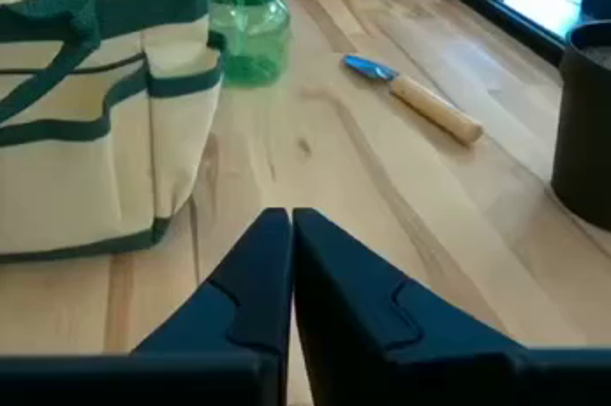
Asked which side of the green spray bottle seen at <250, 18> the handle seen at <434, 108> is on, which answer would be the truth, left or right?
right

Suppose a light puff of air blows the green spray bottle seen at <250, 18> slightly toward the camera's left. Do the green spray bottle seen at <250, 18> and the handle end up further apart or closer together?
further apart

